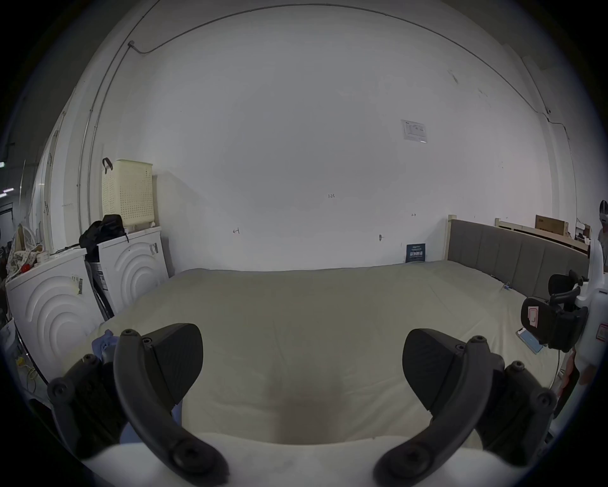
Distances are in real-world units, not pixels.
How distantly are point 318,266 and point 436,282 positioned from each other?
28.98 inches

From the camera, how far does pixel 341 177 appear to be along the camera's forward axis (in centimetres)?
108.1

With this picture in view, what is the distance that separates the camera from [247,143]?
1027 mm

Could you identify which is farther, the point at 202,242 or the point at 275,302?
the point at 202,242

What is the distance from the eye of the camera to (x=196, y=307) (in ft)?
2.20

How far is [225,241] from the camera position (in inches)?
45.82

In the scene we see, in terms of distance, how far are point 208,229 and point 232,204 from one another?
0.26 meters

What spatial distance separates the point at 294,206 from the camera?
3.666 feet

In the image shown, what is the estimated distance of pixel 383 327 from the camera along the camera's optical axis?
52.6 centimetres

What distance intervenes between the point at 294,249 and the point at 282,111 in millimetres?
941

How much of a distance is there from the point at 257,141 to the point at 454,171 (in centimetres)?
152.2

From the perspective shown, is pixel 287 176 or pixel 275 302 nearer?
pixel 275 302

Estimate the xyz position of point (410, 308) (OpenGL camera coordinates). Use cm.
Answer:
(42.0, -25.4, -60.0)

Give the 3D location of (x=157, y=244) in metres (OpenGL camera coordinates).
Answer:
(-1.042, -0.002, -0.994)

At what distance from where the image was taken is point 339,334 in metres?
0.52

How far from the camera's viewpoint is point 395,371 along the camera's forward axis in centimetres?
34.1

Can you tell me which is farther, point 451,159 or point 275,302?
point 451,159

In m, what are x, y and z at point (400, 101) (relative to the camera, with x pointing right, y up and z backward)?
(0.719, 1.073, -0.941)

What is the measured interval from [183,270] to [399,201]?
1613mm

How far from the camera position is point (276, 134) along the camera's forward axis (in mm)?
1016

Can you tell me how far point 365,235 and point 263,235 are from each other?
0.68 metres
